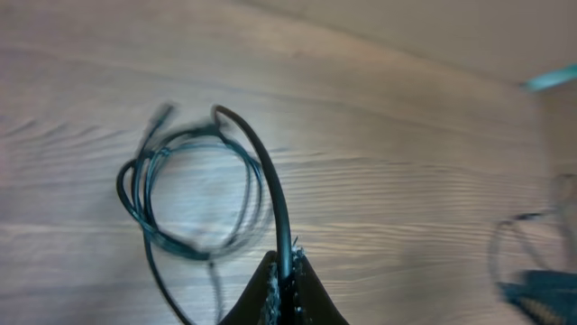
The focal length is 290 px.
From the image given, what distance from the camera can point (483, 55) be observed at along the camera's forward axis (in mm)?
665

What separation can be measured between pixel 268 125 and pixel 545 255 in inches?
29.22

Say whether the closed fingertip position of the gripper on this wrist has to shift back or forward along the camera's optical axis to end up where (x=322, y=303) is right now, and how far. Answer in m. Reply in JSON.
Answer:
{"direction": "back", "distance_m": 0.034}

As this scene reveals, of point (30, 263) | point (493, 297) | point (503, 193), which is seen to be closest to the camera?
point (30, 263)

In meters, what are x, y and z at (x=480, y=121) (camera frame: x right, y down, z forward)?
(0.460, -0.100, 0.698)

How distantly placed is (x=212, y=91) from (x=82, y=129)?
0.178 metres

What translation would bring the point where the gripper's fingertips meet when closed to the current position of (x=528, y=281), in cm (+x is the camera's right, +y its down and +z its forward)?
(22.1, 7.5, 17.1)

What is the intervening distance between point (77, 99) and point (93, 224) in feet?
0.527

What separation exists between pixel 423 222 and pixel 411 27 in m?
0.382

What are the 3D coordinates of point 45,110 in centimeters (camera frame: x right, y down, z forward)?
(-30.1, -6.4, 35.7)

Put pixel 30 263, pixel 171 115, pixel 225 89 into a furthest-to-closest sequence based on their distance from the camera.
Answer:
1. pixel 225 89
2. pixel 171 115
3. pixel 30 263

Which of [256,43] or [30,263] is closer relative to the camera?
[30,263]

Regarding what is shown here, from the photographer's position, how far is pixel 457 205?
0.609m

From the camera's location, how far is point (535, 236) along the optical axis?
0.695 meters

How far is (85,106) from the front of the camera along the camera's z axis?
0.375 meters

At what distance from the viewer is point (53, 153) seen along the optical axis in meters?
0.352

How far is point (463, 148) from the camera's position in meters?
0.653

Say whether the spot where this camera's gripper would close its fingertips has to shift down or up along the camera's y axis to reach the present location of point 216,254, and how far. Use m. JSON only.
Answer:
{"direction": "down", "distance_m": 0.092}

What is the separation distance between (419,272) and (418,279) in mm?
13

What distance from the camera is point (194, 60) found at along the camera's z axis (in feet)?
1.461

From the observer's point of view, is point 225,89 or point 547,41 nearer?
point 225,89

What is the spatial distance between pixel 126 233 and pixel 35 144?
14.9 cm

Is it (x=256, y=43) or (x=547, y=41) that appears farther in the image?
(x=547, y=41)

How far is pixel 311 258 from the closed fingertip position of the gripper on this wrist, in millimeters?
381

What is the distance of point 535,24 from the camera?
564 millimetres

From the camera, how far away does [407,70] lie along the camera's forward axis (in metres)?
0.629

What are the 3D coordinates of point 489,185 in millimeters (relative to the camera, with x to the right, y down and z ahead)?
(459, 52, 665)
